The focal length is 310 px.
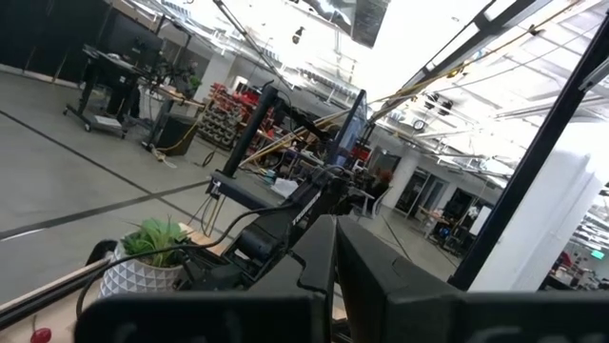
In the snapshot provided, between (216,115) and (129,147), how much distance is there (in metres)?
1.669

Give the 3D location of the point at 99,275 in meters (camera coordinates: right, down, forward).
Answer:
(-0.424, 0.207, 0.622)

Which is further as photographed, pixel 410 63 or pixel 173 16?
pixel 173 16

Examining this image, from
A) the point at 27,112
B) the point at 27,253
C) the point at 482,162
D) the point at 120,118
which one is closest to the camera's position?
the point at 27,253

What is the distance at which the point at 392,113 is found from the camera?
519.6 centimetres

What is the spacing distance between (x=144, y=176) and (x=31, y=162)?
1004 mm

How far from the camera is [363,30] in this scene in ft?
13.803

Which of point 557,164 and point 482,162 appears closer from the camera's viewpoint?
point 557,164

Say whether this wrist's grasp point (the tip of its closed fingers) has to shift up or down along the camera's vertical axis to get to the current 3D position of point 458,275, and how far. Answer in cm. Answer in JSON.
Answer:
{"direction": "down", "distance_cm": 22.9}

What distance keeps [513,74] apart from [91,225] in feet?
15.309

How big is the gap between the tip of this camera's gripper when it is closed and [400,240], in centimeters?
501.5

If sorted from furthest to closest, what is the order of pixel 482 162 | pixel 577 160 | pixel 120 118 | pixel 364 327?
pixel 482 162 > pixel 120 118 > pixel 577 160 > pixel 364 327

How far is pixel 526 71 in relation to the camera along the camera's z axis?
11.568ft

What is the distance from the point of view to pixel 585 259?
422.9 cm

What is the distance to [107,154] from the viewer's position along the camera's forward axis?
3567 mm

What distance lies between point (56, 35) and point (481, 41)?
210.93 inches

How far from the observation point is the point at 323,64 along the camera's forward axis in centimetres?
511.0

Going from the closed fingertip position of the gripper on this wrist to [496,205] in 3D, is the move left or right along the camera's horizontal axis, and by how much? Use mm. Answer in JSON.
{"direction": "right", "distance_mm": 445}

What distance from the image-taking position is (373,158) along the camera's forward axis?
5.294 m

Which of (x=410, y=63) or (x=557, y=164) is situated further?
(x=410, y=63)

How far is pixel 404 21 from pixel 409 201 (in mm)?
2910

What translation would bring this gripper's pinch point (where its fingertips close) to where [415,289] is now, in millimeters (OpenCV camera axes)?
(10, 3, -51)

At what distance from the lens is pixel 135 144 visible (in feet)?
14.238

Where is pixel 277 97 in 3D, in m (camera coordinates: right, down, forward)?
(-0.119, -0.305, 1.227)

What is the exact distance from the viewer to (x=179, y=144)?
4872 millimetres

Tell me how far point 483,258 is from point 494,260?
11.302ft

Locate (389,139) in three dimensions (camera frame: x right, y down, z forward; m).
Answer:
(1.411, -0.595, 5.271)
